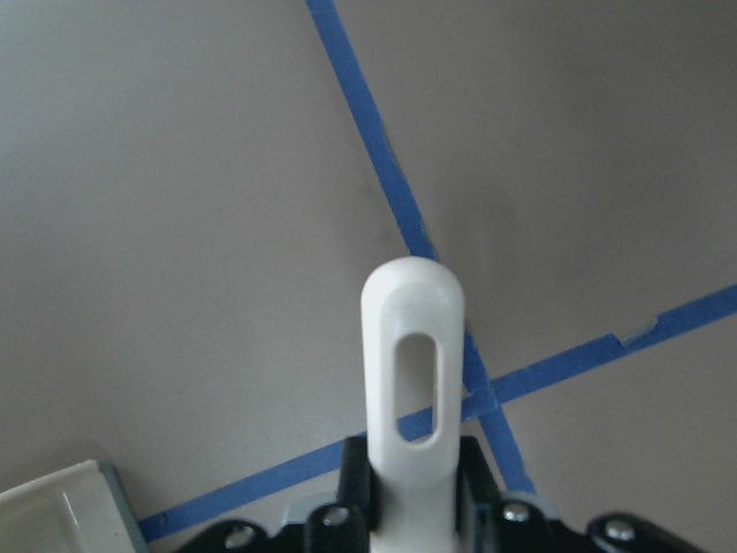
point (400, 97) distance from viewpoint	209 millimeters
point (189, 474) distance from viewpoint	221 millimeters
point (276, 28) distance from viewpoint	215 millimeters
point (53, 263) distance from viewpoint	227 millimeters
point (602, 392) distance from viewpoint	202 millimeters
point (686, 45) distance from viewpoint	197 millimeters
